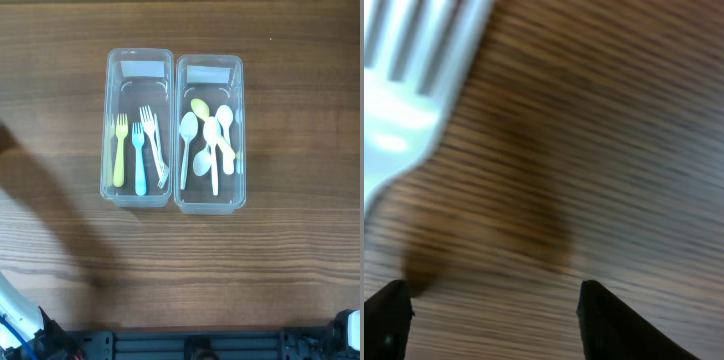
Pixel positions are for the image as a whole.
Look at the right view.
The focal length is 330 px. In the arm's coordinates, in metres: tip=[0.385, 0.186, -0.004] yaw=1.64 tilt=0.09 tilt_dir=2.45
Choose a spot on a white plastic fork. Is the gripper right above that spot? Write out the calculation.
White plastic fork: at (368, 111)
Going straight down, the gripper lands at: (493, 277)
Gap right in the image ≈ -0.031 m
Gap up in the image ≈ 0.052 m
Image right, in the arm's axes = (cos(yaw), sin(yaw)) = (cos(1.64), sin(1.64)) = (-0.069, 0.998)
Image up, in the arm's axes = (-sin(yaw), cos(yaw)) = (-0.998, -0.069)
Move = gap right × image right + gap up × image up = -0.031 × (-0.069, 0.998) + 0.052 × (-0.998, -0.069) = (-0.050, -0.035) m
Target = tip + move = (0.385, 0.186) + (-0.050, -0.035) = (0.335, 0.151) m
Distance to move = √((-0.050)² + (-0.035)²) = 0.061 m
Lined up (within 0.02 m)? 0.061 ≥ 0.02, so no
